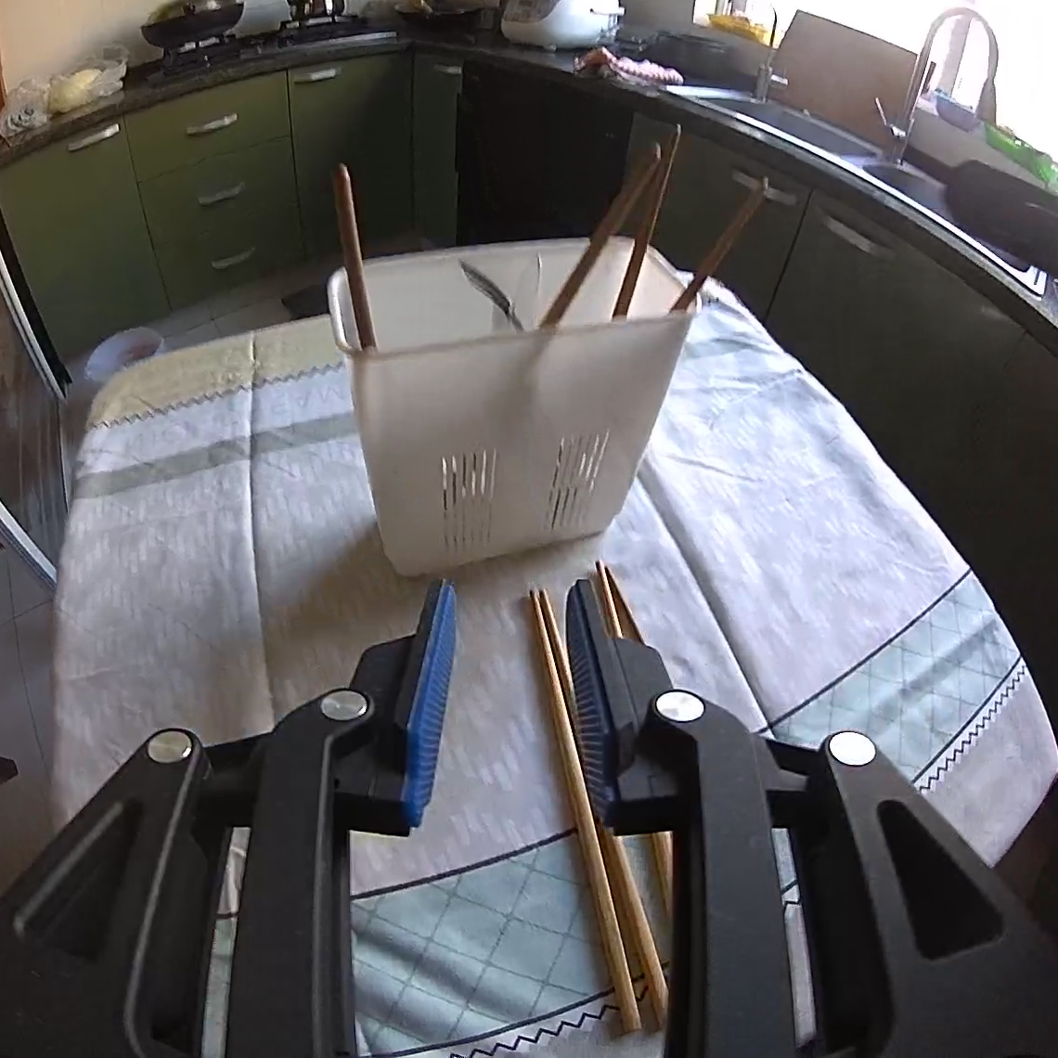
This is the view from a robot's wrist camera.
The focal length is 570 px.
Operator: Find the true width of the white basket near (500, 440). (in inches) Round it. Spell it out.
Robot: five inches
Operator: Which is farther out, the white basket near (500, 440) or the light wooden chopstick near (541, 628)?
Robot: the light wooden chopstick
